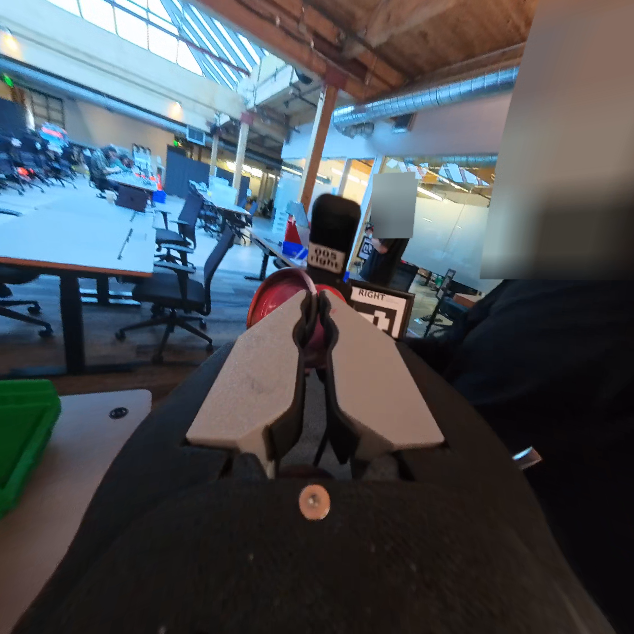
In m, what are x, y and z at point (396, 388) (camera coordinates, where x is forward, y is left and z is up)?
(0.077, -0.023, -0.021)

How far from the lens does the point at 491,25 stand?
2736 mm

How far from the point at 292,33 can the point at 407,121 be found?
193.9 cm

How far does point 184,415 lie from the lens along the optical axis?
70 mm

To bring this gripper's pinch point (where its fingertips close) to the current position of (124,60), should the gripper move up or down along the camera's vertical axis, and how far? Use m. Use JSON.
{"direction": "up", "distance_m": 4.727}

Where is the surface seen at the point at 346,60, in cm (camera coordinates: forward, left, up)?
(361.9, -39.8, 349.3)

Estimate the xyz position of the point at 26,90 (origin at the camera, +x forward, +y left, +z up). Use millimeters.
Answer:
(4880, 5334, 4159)

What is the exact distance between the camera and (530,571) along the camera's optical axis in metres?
0.043

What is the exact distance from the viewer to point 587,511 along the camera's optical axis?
186 millimetres

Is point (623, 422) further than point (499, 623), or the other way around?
point (623, 422)

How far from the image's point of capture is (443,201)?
3.668 meters

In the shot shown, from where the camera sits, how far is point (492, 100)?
3.109 meters

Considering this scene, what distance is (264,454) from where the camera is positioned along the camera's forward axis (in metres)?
0.069

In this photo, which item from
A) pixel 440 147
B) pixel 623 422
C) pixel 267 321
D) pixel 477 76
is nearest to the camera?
pixel 267 321

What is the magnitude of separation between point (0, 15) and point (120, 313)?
6060mm

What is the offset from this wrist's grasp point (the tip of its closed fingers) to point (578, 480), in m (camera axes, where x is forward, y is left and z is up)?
(0.042, -0.192, -0.135)

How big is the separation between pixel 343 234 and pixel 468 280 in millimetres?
3653

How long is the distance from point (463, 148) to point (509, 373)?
4233 millimetres

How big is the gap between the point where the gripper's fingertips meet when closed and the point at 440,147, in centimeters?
460.7

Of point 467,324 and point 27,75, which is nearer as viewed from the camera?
point 467,324

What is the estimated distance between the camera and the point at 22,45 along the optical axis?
176.88 inches

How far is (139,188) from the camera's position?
15.841 feet

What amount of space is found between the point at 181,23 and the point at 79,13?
1.624m

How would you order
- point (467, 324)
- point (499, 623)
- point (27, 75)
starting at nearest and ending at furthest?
point (499, 623) → point (467, 324) → point (27, 75)

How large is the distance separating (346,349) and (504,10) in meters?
4.205

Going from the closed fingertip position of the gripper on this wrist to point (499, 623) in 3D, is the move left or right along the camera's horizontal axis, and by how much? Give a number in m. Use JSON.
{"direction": "right", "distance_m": 0.026}

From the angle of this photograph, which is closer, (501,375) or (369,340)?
(369,340)
